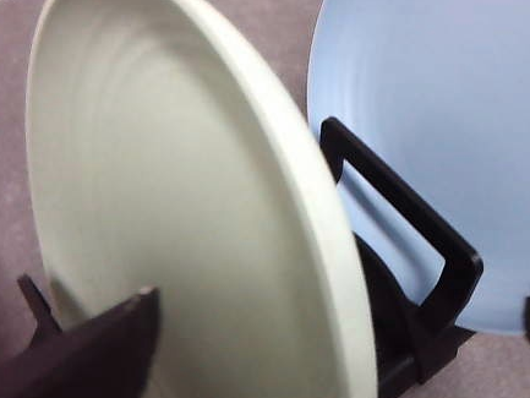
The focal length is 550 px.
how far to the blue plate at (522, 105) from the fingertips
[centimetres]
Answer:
approx 14.7 centimetres
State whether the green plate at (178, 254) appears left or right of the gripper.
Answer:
Left, judging by the image.
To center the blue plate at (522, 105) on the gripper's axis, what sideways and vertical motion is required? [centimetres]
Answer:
Move 7.6 centimetres to the right and 2.2 centimetres up.
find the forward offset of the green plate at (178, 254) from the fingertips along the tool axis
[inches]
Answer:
Around 2.4 inches to go.
